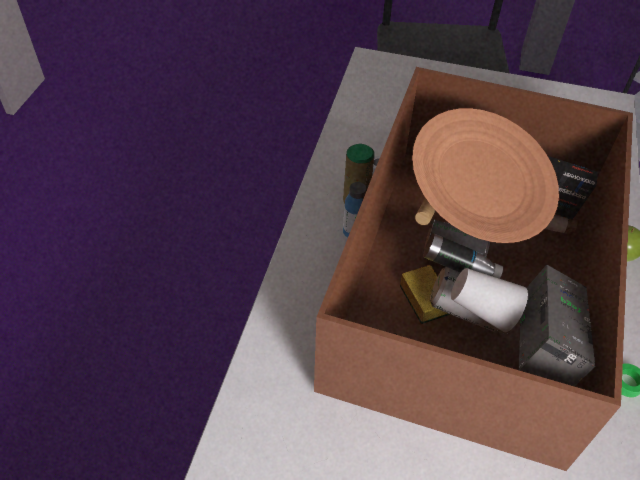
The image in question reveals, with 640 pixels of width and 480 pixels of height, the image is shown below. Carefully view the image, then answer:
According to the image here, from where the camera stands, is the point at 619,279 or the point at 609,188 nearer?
the point at 619,279

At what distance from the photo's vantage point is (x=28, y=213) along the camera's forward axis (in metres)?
2.370

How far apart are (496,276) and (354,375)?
28.5 cm

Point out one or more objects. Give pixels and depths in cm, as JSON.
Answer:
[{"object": "cup", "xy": [490, 298], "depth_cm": 98.9}, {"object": "box", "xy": [556, 329], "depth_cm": 91.9}]

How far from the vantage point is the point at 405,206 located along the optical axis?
132.7cm

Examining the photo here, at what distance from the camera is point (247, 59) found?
9.803 feet

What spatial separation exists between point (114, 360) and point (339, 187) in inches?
40.78

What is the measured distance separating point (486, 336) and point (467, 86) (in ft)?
1.541

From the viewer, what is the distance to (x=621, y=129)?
120.8cm

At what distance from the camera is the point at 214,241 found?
7.569 feet

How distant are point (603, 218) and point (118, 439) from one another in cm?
139.4

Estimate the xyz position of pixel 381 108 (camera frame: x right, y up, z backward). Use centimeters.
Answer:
(14.2, 30.3, -152.5)

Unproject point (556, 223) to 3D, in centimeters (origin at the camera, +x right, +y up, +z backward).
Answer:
(44.8, 3.1, -125.2)

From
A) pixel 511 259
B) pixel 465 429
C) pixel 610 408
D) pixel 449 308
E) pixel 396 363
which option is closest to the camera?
pixel 610 408

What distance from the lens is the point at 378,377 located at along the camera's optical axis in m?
0.965

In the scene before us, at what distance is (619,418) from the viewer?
3.443 feet

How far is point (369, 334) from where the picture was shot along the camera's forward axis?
2.909 feet

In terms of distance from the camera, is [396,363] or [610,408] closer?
[610,408]
